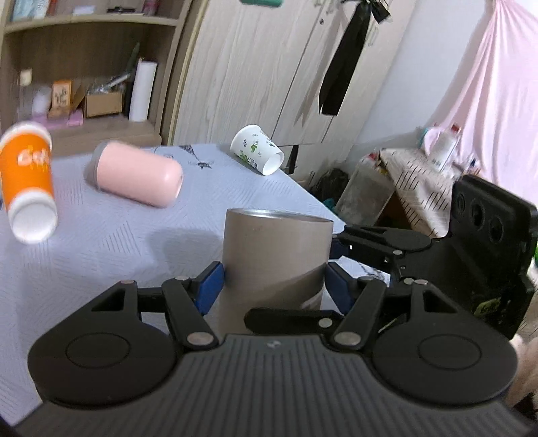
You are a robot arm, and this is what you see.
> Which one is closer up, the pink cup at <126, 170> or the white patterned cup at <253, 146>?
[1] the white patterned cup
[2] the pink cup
[2] the pink cup
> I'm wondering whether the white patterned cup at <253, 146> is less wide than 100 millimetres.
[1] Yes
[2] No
[1] Yes
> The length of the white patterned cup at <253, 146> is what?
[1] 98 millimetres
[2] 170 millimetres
[1] 98 millimetres
